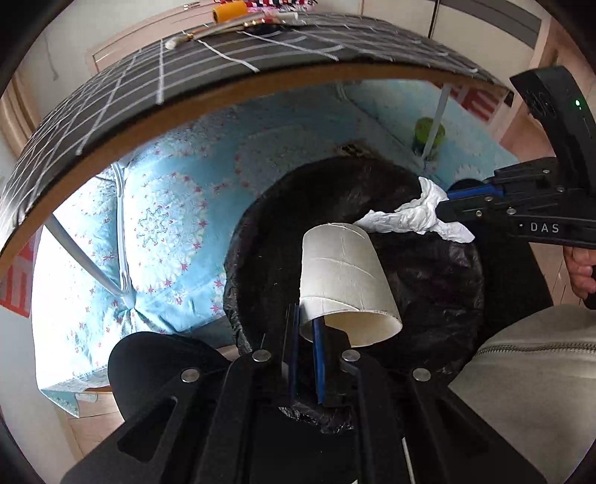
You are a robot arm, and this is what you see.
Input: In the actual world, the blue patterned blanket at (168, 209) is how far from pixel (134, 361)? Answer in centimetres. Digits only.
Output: 27.4
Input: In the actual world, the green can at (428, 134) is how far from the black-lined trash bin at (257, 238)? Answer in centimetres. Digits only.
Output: 43.0
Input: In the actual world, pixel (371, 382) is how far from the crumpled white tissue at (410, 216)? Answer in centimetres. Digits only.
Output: 14.1
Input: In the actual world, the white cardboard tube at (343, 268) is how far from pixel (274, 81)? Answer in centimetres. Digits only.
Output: 11.1
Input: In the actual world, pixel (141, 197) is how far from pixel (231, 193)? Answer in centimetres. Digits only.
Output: 20.9
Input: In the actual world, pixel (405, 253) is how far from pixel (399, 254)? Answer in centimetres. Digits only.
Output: 0.7
